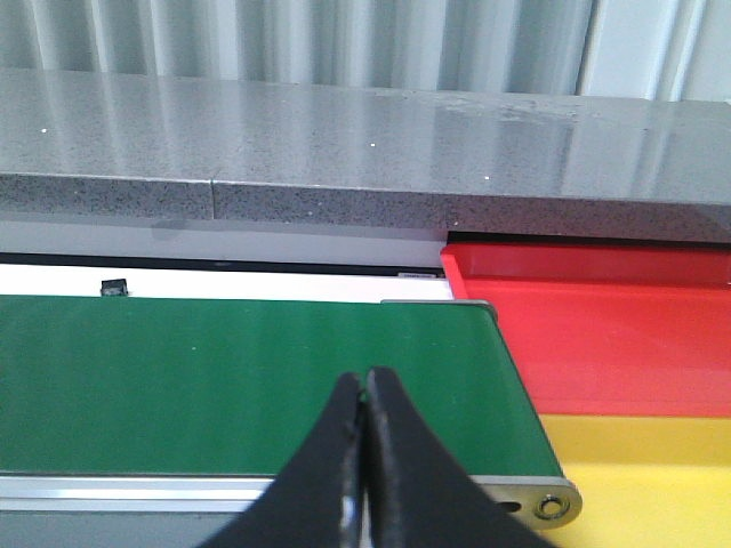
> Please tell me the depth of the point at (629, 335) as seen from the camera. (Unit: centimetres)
48.3
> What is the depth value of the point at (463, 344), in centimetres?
34.1
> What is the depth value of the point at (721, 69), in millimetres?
983
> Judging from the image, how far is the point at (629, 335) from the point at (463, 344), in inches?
8.6
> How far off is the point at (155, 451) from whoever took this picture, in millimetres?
255
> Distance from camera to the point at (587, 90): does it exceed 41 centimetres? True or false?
True
